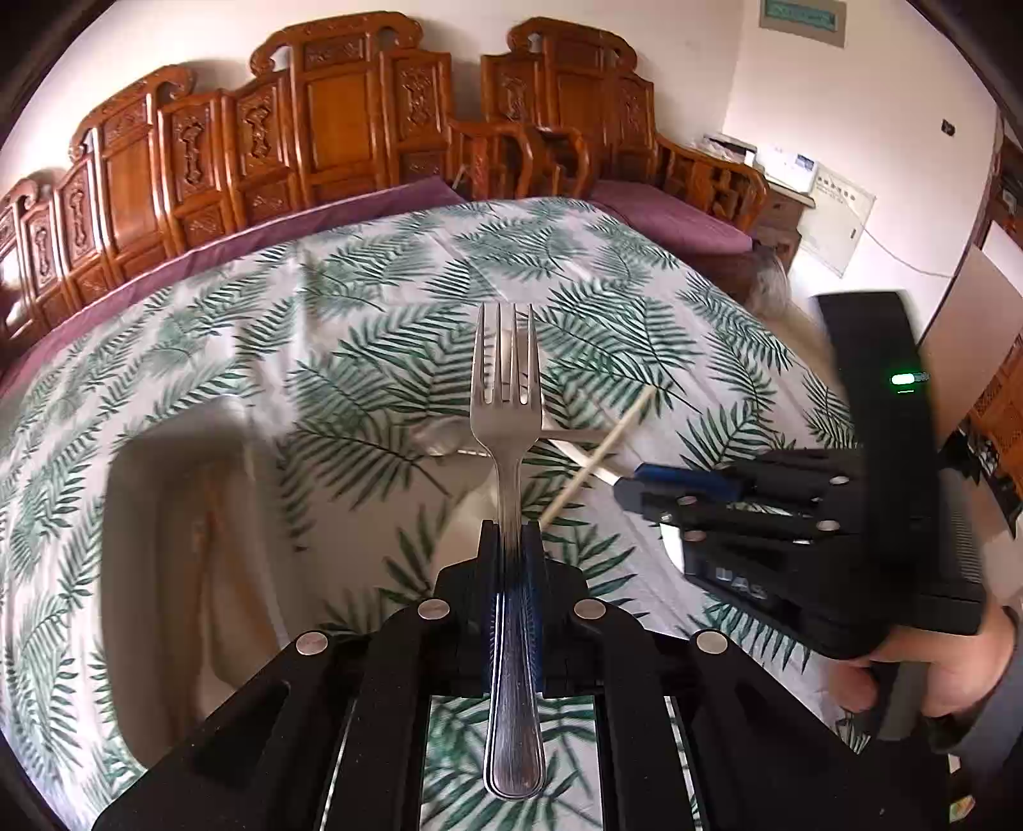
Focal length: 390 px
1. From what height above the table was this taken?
It's 20.3 centimetres up.
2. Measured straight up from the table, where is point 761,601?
Its height is 10.5 centimetres.
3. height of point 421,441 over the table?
Its height is 0.0 centimetres.
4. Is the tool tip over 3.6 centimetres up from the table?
yes
